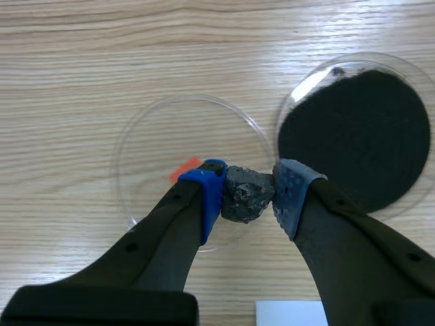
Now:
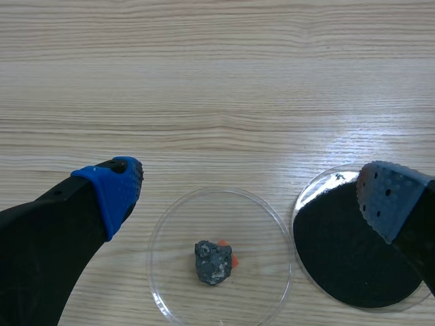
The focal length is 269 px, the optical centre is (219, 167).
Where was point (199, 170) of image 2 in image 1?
[161, 74]
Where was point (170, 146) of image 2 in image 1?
[119, 43]
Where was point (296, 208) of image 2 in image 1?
[283, 115]
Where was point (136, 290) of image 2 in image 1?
[111, 216]
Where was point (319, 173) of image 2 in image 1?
[313, 67]
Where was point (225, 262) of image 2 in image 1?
hidden
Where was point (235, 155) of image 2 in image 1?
[205, 49]
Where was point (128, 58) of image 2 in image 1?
out of view
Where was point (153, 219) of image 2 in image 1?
[115, 139]
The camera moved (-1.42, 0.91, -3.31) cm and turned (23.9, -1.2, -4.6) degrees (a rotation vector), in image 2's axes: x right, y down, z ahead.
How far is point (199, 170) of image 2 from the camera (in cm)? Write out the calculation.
Match in image 1: (161, 74)
Lens distortion: small
With the camera's turn undone = (161, 74) rotated by (-23.9, 1.2, 4.6) degrees = (173, 186)
Shift in x = 173 - 199 = -26 px
Pixels from centre = 173 - 219 = -46 px
Depth = (focal length * move right - pixels from centre * move ahead) / shift = (269 * (-1.42) - (-46) * (-3.31)) / (-26) = (-381.98 - 152.26) / (-26) = -534.24 / (-26) = 20.5 cm
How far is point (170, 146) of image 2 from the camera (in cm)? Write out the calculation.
Match in image 1: (119, 43)
Lens distortion: small
With the camera's turn undone = (119, 43) rotated by (-23.9, 1.2, 4.6) degrees = (140, 157)
Shift in x = 140 - 170 = -30 px
Pixels from centre = 140 - 219 = -79 px
Depth = (focal length * move right - pixels from centre * move ahead) / shift = (269 * (-1.42) - (-79) * (-3.31)) / (-30) = (-381.98 - 261.49) / (-30) = -643.47 / (-30) = 21.4 cm
